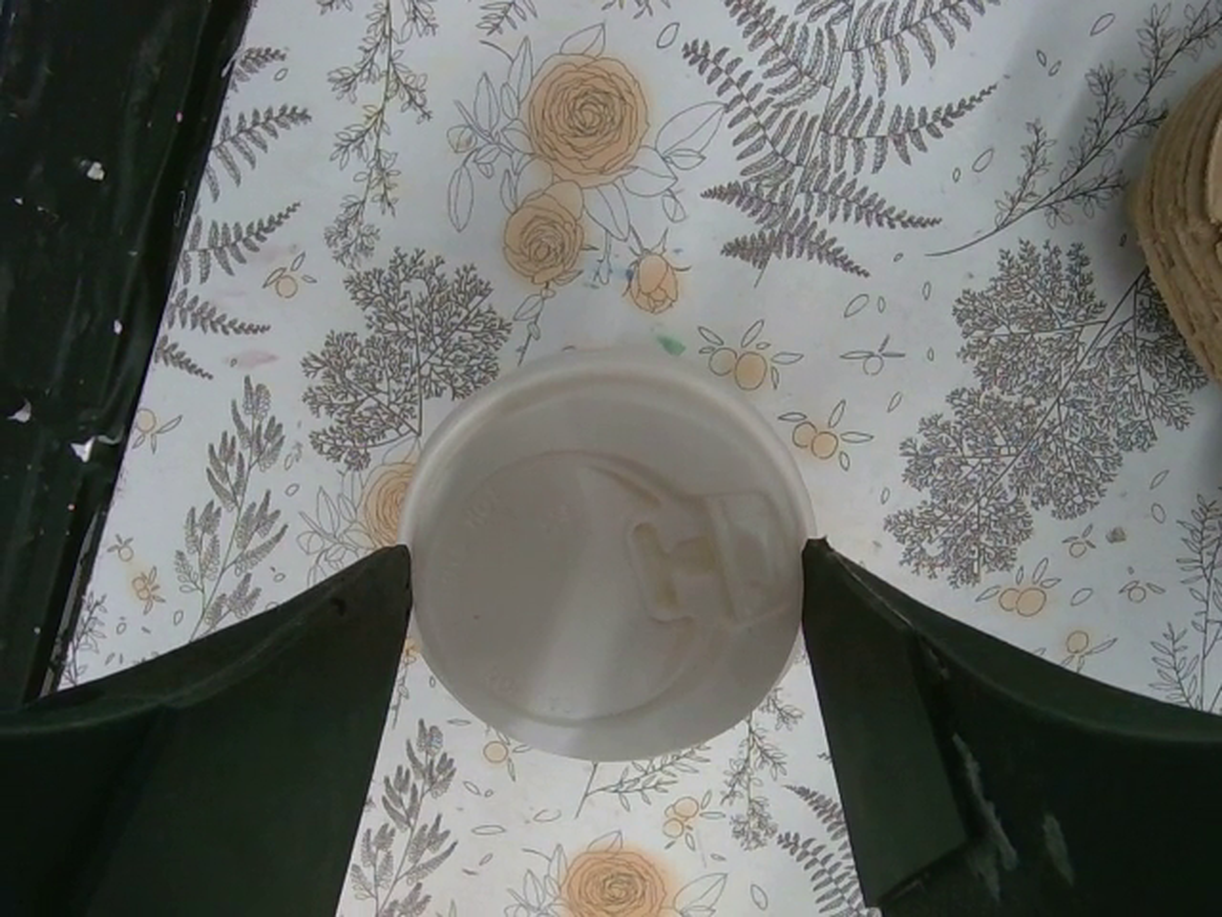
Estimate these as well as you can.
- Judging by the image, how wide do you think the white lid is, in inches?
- 3.2 in.
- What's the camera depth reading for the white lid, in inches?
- 5.8 in.
